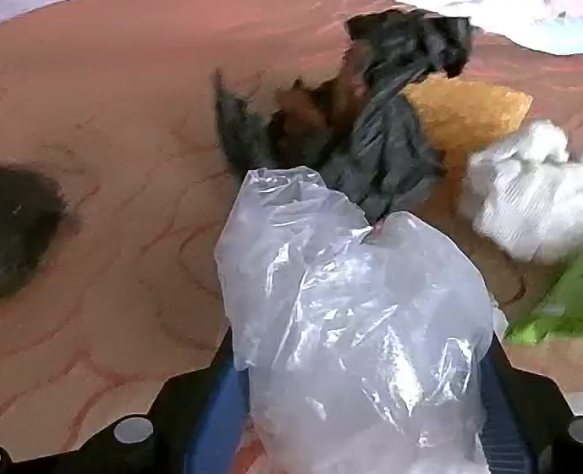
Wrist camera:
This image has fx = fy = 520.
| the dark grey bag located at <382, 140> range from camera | 16 centimeters |
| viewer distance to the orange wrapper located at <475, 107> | 22 centimeters |
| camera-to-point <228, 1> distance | 37 centimeters |
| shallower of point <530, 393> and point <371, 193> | point <530, 393> |
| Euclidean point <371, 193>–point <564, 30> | 81 centimeters |
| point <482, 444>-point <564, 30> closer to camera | point <482, 444> |
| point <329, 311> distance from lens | 9 centimeters |
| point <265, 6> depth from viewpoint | 36 centimeters |
